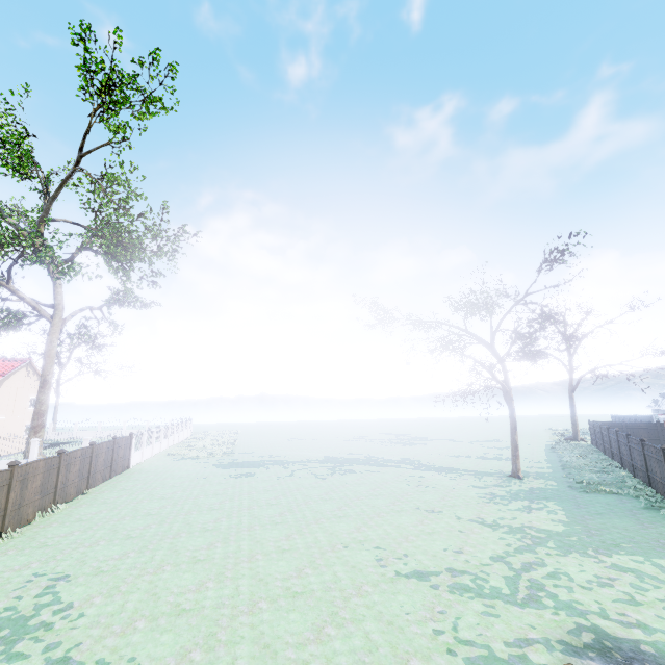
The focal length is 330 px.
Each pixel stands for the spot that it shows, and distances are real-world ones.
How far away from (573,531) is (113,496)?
20.3m

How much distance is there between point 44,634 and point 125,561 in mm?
3205

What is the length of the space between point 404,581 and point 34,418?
3298 cm

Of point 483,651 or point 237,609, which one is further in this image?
point 237,609

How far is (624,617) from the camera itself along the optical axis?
23.1 feet

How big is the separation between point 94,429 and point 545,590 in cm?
8277

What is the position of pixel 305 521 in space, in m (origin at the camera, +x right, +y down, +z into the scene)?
(-1.05, 7.44, 13.00)

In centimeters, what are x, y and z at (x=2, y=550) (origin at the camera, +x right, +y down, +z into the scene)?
(-1069, 709, 1080)

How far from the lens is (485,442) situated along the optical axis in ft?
127

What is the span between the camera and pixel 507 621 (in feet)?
22.8

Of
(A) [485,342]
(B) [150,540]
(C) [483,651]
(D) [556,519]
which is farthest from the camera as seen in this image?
(A) [485,342]

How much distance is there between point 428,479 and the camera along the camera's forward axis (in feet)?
65.7

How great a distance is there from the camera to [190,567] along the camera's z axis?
946cm

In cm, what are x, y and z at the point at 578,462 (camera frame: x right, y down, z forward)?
(1787, 954, 2417)

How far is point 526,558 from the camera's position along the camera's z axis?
32.0 ft

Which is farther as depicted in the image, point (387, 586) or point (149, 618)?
point (387, 586)

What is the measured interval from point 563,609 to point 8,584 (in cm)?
1365

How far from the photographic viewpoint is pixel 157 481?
20239 millimetres

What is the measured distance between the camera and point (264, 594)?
807 cm

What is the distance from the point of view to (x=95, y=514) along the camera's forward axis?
46.6 feet

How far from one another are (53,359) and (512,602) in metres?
35.7

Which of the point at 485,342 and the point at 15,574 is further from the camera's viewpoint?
the point at 485,342

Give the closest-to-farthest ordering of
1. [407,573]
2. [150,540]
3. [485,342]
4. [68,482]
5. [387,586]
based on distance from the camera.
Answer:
[387,586] < [407,573] < [150,540] < [68,482] < [485,342]
